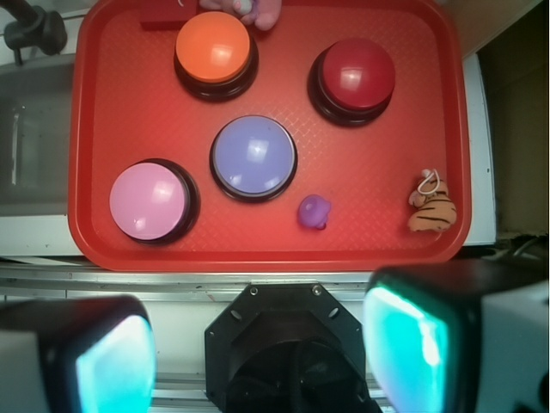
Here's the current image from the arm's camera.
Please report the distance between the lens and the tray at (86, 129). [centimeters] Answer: 26.7cm
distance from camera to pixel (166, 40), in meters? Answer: 0.278m
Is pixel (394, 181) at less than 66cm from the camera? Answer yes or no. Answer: yes
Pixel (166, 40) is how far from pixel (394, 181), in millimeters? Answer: 271mm
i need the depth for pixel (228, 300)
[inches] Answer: 10.6in
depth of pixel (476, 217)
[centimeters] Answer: 28.2cm
